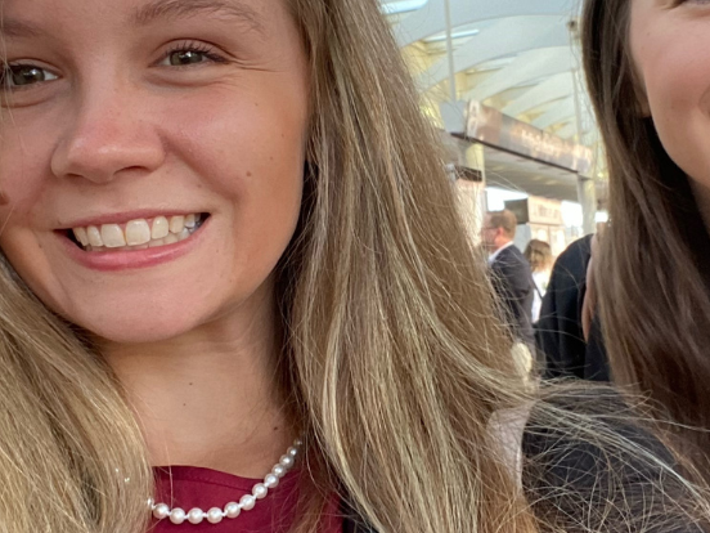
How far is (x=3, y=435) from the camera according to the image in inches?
54.3

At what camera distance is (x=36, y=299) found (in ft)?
4.77

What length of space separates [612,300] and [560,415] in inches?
27.6

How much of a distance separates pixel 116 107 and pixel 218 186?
133mm

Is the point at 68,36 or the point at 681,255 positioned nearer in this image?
the point at 68,36

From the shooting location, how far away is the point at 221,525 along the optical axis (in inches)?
56.2

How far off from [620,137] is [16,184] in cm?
124

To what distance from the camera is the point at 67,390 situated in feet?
4.72

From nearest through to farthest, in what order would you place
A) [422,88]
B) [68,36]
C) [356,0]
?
1. [68,36]
2. [356,0]
3. [422,88]

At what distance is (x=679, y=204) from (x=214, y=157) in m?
1.13

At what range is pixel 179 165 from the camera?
1326 mm

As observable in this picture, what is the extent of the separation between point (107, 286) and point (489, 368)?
51 centimetres

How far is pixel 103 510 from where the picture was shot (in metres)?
1.38

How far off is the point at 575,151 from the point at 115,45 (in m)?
14.9

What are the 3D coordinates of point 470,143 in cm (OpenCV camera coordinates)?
(101, -108, 1075)

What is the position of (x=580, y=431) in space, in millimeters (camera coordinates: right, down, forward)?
(274, 200, 1485)

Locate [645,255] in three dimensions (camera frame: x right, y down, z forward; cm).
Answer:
(51, -2, 215)

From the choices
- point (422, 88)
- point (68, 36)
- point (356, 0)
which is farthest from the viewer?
point (422, 88)

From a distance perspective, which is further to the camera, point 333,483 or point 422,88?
point 422,88

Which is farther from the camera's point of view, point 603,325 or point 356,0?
point 603,325

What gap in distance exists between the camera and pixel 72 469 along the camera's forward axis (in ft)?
4.63

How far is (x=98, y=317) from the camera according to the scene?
1328 millimetres

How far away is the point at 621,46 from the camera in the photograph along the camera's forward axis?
86.0 inches
